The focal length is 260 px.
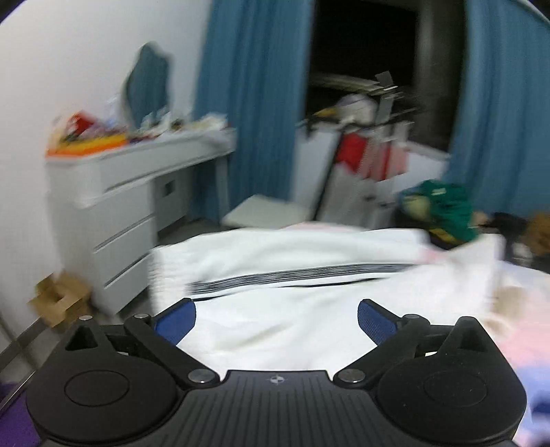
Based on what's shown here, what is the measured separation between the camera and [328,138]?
1.754 metres

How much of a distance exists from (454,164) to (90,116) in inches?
90.54

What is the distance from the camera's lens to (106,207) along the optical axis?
0.851 meters

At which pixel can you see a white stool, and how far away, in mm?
(264,213), 1381 mm

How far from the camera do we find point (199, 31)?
1.535 metres

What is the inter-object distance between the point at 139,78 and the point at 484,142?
2.336 meters

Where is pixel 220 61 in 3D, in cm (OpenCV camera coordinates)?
(-46.2, -142.7, 166.0)

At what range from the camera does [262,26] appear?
145.4cm

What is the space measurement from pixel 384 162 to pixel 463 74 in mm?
1126

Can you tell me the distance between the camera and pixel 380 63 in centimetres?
156.9

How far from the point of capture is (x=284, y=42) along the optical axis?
1471mm

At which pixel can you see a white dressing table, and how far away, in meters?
(130, 192), 0.970 meters

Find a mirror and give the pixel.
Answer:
(147, 86)

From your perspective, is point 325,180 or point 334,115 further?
point 334,115

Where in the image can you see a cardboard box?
(58, 299)

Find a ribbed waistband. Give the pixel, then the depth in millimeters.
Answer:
(161, 272), 330 millimeters

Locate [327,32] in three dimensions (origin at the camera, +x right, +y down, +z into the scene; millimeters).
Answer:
(420, -1727, 1592)

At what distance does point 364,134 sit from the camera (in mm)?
1306

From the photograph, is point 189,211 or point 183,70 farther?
point 189,211

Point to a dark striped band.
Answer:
(295,273)

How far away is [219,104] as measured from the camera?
1.816m

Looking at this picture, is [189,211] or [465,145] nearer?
[465,145]

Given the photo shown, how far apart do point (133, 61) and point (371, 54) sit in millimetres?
1763
